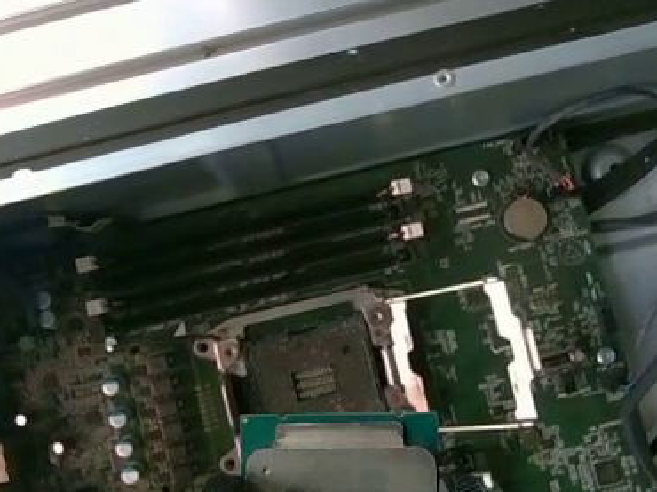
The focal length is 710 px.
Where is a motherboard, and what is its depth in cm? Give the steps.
Position in the image: (428, 281)
Endpoints: (5, 452), (618, 348)
Span in the image = sqrt((618 - 5)^2 + (452 - 348)^2) = 622 px
Actual span: about 28.3 cm
Distance from the camera = focal length * actual span / span in the image = 710 * 28.3 / 622 = 32.3 cm
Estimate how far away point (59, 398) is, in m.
0.331
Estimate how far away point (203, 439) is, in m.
0.328
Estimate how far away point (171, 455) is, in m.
0.321
